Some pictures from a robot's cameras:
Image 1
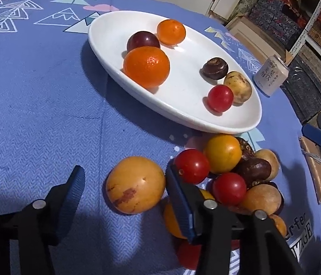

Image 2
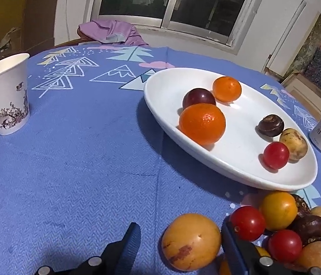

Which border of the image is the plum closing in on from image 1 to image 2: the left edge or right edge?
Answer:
right edge
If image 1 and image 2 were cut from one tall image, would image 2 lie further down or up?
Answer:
up
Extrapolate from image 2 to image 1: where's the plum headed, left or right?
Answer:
left
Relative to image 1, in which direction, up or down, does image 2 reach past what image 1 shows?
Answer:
up
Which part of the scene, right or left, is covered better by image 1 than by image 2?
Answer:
right
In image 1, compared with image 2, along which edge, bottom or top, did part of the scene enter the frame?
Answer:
bottom
